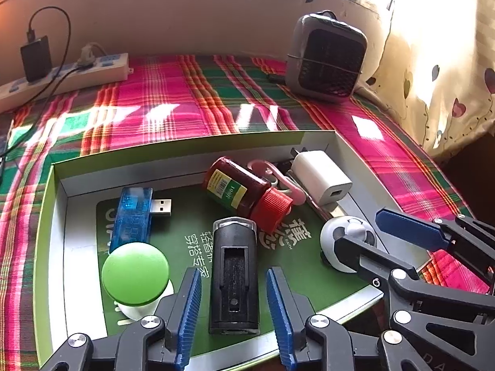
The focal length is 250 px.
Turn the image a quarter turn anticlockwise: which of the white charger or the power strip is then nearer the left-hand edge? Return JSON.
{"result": "the power strip"}
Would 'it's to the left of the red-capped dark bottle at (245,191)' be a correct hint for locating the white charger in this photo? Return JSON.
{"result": "no"}
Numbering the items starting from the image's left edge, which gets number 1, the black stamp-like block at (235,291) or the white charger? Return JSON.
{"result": "the black stamp-like block"}
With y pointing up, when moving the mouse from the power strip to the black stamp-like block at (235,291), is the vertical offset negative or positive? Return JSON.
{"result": "negative"}
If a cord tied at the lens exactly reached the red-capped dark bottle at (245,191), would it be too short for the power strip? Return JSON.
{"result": "yes"}
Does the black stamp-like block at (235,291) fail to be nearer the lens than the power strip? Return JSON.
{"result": "no"}
